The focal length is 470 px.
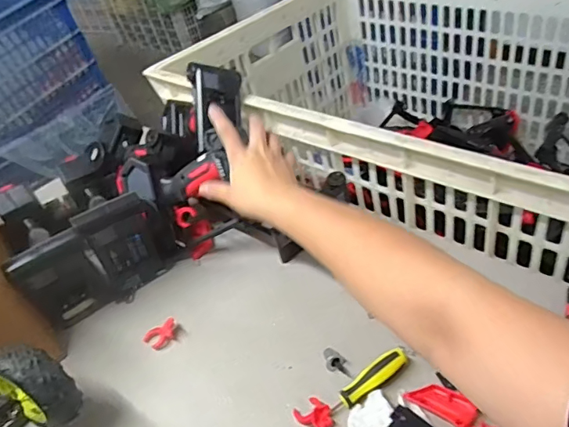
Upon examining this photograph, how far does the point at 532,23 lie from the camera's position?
933 millimetres

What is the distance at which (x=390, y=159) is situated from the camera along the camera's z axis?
0.612m

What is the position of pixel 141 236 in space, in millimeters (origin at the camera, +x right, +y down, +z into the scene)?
(-180, 28, 641)

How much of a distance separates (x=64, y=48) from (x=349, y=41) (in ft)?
3.533

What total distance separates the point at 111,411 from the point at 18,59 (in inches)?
58.83

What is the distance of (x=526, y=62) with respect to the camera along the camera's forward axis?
98.9cm

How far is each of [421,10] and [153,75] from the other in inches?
25.65

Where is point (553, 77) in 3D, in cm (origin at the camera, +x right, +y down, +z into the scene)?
(59.5, -30.2, 95.8)

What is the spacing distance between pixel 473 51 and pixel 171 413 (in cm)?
98.3

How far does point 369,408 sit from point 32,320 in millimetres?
391

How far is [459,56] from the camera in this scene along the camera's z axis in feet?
3.586

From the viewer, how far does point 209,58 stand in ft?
3.142

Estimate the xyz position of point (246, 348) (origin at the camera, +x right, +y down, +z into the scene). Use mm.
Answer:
(-42, 160, 580)

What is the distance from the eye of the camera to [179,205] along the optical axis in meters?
0.686

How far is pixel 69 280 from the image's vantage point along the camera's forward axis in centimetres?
61.3

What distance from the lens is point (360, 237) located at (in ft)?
1.234

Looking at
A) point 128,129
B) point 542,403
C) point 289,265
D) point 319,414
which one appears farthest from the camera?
point 128,129

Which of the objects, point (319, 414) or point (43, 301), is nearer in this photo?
point (319, 414)

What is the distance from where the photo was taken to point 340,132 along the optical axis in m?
0.640

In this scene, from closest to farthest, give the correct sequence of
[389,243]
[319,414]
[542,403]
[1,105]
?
[542,403] < [389,243] < [319,414] < [1,105]

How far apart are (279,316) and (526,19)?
82.9 centimetres

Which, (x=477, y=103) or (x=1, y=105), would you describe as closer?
(x=477, y=103)
